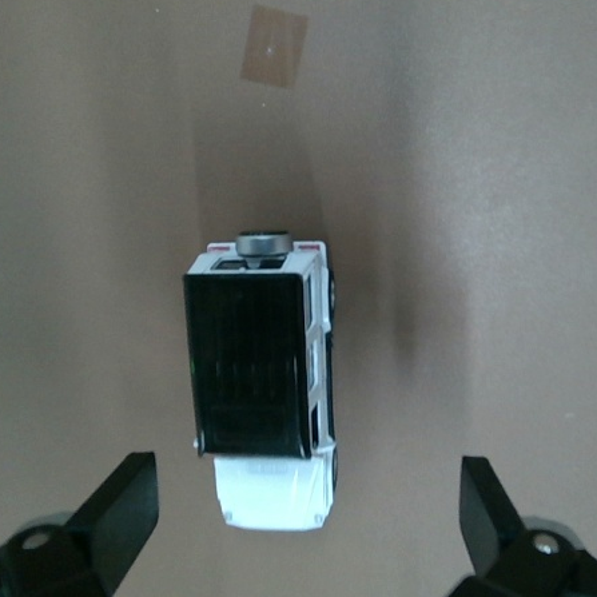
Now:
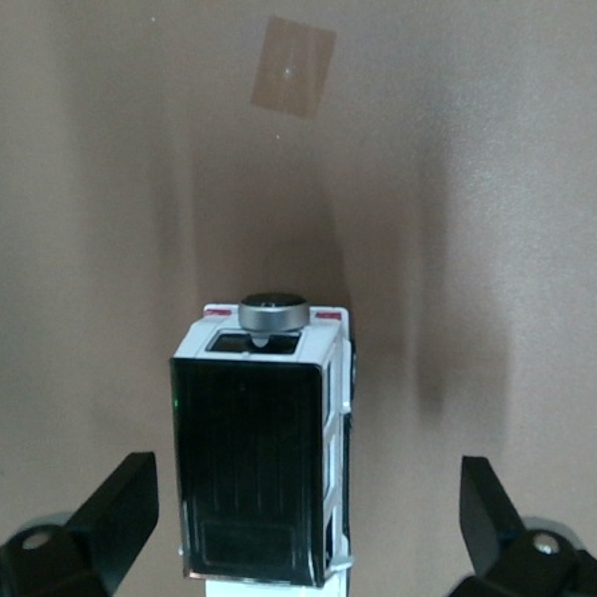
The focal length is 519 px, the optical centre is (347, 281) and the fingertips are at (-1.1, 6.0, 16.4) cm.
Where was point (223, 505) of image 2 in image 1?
[228, 392]
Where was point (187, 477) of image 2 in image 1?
[199, 371]
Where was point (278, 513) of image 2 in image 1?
[271, 396]
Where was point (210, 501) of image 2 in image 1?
[217, 389]
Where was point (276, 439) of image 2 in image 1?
[268, 335]
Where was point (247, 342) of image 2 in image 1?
[243, 265]
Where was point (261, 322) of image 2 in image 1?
[254, 248]
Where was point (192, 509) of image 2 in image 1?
[204, 397]
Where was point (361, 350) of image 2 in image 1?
[339, 288]
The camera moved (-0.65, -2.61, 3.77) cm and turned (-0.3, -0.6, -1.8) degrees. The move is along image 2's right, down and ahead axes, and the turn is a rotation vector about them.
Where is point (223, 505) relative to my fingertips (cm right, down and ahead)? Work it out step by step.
Match in image 1: (228, 392)
Lens distortion: small
Without the rotation = (228, 392) rotated by (0.3, 0.6, 1.8) degrees = (230, 385)
Disparity in y = 385 - 505 = -120 px
Pixels from centre = 385 - 281 = 104 px
Depth = (focal length * move down - pixels from centre * move ahead) / disparity = (519 * (-2.61) - 104 * 3.77) / (-120) = (-1354.59 - 392.08) / (-120) = -1746.67 / (-120) = 14.6 cm
Right of the camera = (x - centre x) * depth / focal length = (223 - 347) * 14.6 / 519 = -3.5 cm
Down from the camera = (y - centre y) * depth / focal length = (505 - 281) * 14.6 / 519 = 6.3 cm
Offset = (right, down, depth) - fingertips = (-3.5, 6.3, 14.6) - (-1.1, 6.0, 16.4) = (-2.4, 0.3, -1.8) cm
If I closed now, would that point be between the fingertips? maybe
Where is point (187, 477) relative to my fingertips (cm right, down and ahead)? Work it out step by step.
Match in image 1: (199, 371)
Lens distortion: small
Without the rotation = (199, 371) rotated by (0.3, 0.6, 1.8) degrees = (202, 363)
Disparity in y = 363 - 477 = -114 px
Pixels from centre = 363 - 281 = 82 px
Depth = (focal length * move down - pixels from centre * move ahead) / disparity = (519 * (-2.61) - 82 * 3.77) / (-114) = (-1354.59 - 309.14) / (-114) = -1663.73 / (-114) = 14.6 cm
Right of the camera = (x - centre x) * depth / focal length = (187 - 347) * 14.6 / 519 = -4.5 cm
Down from the camera = (y - centre y) * depth / focal length = (477 - 281) * 14.6 / 519 = 5.5 cm
Offset = (right, down, depth) - fingertips = (-4.5, 5.5, 14.6) - (-1.1, 6.0, 16.4) = (-3.4, -0.5, -1.8) cm
If I closed now, would that point be between the fingertips? maybe
